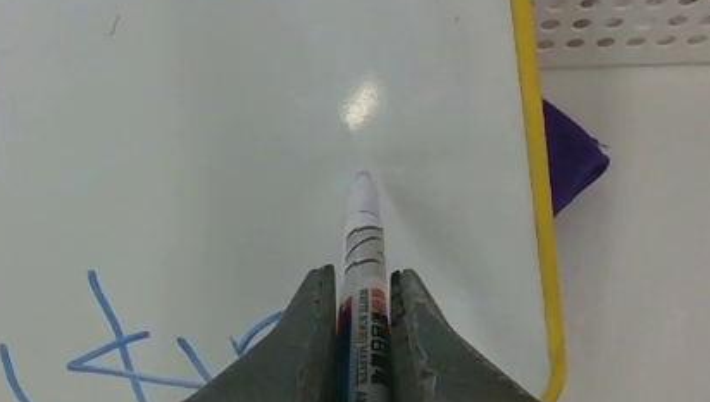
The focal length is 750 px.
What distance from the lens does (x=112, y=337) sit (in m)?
0.23

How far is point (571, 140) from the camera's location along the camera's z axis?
1.101ft

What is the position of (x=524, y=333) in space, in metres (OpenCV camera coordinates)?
(0.060, 0.047, 0.262)

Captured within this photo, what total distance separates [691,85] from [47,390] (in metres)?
0.32

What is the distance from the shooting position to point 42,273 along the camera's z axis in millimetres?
221

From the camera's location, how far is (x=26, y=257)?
21.8 cm

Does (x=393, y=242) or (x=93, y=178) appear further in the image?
(x=393, y=242)

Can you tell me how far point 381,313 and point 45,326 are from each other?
14.4 cm

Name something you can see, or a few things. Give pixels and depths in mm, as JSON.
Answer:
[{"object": "marker", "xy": [366, 257], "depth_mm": 145}]

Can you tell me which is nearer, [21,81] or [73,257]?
[21,81]

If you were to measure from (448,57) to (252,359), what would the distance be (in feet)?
0.45

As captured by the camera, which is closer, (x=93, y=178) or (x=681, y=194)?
(x=93, y=178)

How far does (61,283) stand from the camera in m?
0.22

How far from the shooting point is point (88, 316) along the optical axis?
9.06 inches

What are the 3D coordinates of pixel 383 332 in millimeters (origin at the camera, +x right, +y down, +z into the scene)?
(5, 21, 121)

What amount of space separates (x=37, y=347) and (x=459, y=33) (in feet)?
0.52

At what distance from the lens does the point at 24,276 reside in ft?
0.72

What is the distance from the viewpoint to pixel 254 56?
0.20 meters
